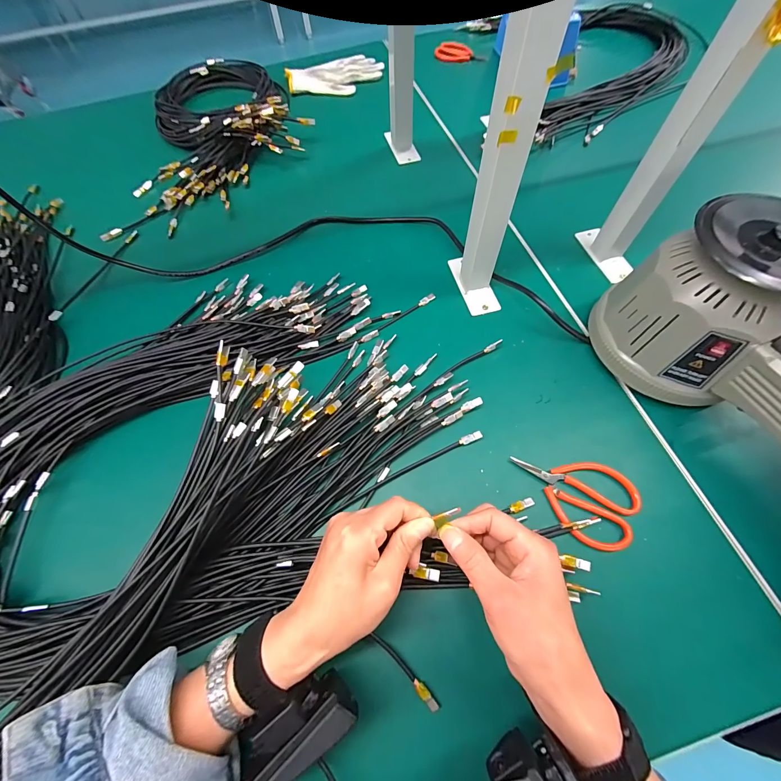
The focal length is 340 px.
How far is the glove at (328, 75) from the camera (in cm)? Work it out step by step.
Edges: (287, 86), (384, 67)
Physical size ≈ 20.3 cm
Apparent size = √((384 − 287)² + (86 − 67)²) = 99 px
Distance = focal length × physical size / apparent size = 340 × 20.3 / 99 = 69.7 cm
